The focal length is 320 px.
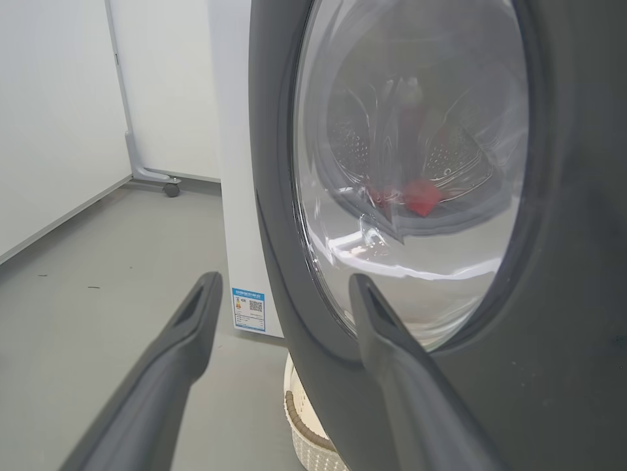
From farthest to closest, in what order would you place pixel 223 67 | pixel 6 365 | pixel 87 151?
pixel 87 151, pixel 6 365, pixel 223 67

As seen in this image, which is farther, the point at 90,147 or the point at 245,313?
the point at 90,147

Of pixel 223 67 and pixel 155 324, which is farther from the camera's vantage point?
pixel 155 324

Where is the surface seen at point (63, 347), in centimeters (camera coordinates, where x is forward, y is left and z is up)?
(58.8, 50.9, -22.7)

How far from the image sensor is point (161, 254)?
35.46 inches

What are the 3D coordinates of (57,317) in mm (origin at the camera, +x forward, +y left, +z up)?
(653, 573, -184)

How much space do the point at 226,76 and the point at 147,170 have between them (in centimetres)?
101.1

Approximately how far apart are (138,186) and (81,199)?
0.31 metres

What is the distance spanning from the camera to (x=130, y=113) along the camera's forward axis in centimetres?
114.8

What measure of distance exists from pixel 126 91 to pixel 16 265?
0.69m

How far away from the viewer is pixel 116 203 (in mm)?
1160

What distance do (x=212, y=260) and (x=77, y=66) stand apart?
28.16 inches

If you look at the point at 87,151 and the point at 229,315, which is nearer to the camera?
the point at 229,315

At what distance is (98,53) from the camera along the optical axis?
0.99 meters

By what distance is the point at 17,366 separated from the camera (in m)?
0.54

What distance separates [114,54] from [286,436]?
127.2 centimetres

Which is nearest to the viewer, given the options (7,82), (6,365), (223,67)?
(223,67)

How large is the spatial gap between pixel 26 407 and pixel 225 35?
0.66 metres

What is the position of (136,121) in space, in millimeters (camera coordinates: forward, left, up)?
(1159, 664, 424)

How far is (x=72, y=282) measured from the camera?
0.76 meters

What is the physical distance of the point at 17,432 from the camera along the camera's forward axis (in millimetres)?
438

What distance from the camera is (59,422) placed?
1.513 ft

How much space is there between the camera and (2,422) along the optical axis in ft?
1.47
